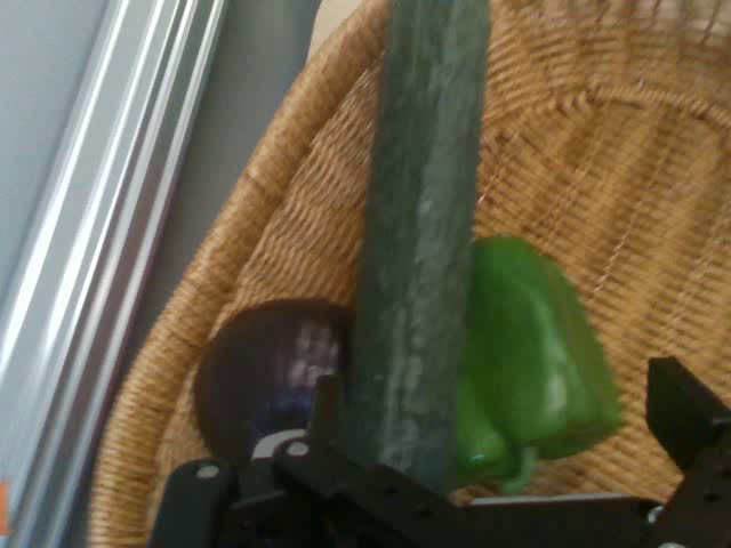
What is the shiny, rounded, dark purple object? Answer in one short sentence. It is an eggplant.
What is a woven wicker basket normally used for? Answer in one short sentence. It is used for holding or carrying things.
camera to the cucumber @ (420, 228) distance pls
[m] 0.176m.
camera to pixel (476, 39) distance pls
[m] Approximately 0.180m.
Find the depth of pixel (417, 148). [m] That's 0.176m.
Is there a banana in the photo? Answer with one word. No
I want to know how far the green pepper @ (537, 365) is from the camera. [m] It's 0.193m away.
